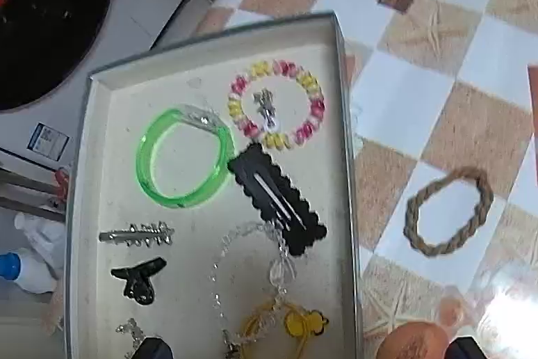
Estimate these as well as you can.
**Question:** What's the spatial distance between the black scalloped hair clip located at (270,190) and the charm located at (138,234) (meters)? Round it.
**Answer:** roughly 0.10 m

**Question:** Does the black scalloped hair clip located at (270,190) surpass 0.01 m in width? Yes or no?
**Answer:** yes

